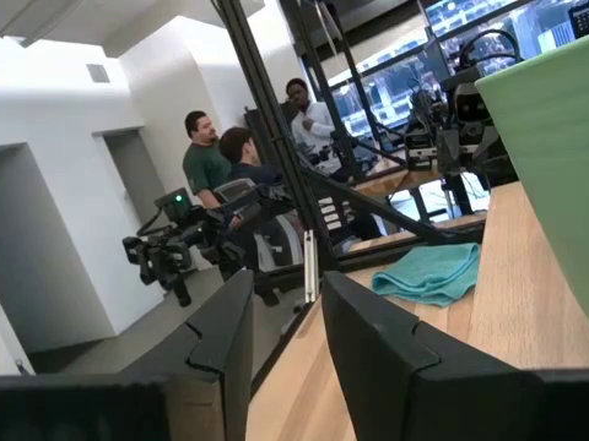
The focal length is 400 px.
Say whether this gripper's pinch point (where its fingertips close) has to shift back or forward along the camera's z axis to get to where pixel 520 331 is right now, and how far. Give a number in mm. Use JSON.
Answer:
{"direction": "forward", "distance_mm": 102}

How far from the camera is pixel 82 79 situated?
413.2 cm

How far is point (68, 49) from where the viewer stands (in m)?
4.071

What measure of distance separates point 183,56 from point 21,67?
5.156ft

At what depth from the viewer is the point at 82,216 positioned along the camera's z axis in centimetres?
377.9

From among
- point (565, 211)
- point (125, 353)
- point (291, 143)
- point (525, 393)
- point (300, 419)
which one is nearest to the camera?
point (525, 393)

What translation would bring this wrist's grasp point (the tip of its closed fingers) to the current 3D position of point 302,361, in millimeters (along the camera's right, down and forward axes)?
(9, 176, 443)

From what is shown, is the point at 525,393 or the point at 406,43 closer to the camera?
the point at 525,393

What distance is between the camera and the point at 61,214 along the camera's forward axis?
3594 mm

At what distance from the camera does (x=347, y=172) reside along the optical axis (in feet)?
6.872

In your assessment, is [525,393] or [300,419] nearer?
[525,393]

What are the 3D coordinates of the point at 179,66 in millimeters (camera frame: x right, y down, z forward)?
(-1250, -1671, 4244)

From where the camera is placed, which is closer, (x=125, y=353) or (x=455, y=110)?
(x=455, y=110)

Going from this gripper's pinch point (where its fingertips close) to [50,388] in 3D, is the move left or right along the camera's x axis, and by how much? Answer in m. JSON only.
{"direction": "left", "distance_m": 0.022}

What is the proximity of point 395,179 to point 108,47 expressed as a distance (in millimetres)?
4082

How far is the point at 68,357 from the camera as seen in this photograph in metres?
3.827

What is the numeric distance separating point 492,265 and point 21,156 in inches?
165.08

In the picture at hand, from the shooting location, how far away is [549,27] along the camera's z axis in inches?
146.98

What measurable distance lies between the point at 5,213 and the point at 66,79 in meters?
1.516

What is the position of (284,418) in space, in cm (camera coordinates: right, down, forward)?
(-1.2, 22.2, 44.8)

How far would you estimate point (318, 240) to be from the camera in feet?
2.752

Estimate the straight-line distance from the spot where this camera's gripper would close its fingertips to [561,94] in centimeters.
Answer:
10.3

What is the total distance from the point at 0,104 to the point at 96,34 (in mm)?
1393

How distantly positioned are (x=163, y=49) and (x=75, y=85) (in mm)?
1011

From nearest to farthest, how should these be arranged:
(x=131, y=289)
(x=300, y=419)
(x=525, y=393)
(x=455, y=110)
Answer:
(x=525, y=393)
(x=300, y=419)
(x=455, y=110)
(x=131, y=289)

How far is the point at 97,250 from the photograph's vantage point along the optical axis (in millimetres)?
3838

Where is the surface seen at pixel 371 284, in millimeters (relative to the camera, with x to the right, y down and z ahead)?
(125, 107, 678)
